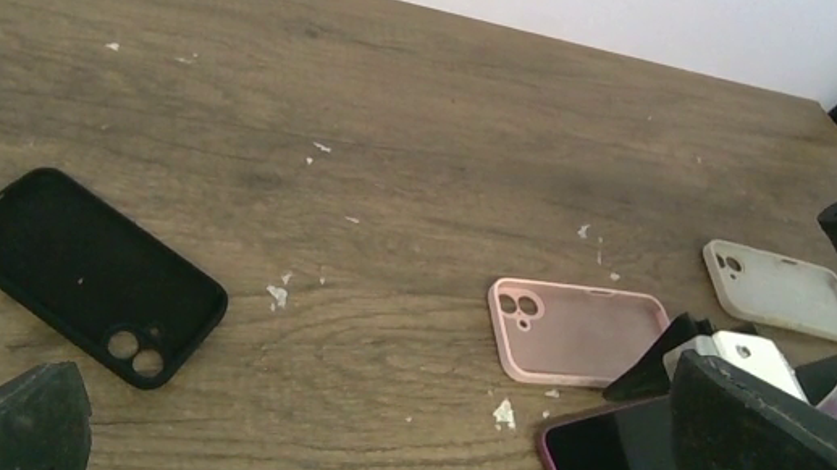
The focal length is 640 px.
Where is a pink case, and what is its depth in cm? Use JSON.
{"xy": [564, 335], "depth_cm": 46.0}
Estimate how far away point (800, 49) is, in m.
0.797
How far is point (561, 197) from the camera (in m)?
0.560
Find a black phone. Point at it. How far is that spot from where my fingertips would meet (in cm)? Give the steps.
Where the fingertips would meet: at (378, 397), depth: about 9.5 cm
Black phone: at (47, 241), depth: about 37.1 cm
Ahead = object depth - fingertip depth = 37.1 - 9.5 = 27.6 cm
Right of the fingertips: about -19.4 cm
Down from the fingertips: about 0.9 cm
Straight-line distance = sqrt(ahead^2 + right^2 + down^2) = sqrt(27.6^2 + (-19.4)^2 + 0.9^2) = 33.7 cm
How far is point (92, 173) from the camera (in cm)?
41.9
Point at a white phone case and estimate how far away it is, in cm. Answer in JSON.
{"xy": [773, 289], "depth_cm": 56.5}
